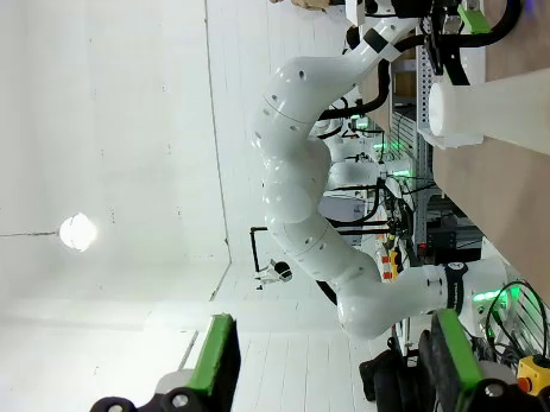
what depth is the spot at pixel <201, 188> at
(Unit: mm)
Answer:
4965 millimetres
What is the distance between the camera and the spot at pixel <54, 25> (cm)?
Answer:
428.7 centimetres
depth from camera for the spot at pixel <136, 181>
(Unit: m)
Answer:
4.910 metres
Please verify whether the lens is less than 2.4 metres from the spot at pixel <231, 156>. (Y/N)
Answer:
N
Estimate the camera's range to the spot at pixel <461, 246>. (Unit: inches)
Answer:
81.6 inches
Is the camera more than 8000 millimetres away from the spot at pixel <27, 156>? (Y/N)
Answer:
N
